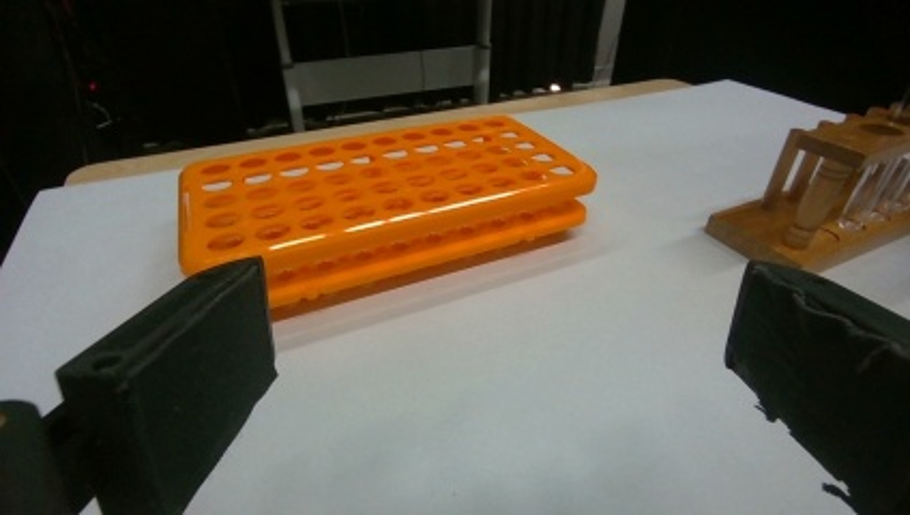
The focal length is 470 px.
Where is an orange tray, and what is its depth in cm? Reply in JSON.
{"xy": [355, 209], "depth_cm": 26.3}
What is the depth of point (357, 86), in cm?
174.4
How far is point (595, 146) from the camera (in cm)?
45.7
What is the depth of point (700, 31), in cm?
134.1
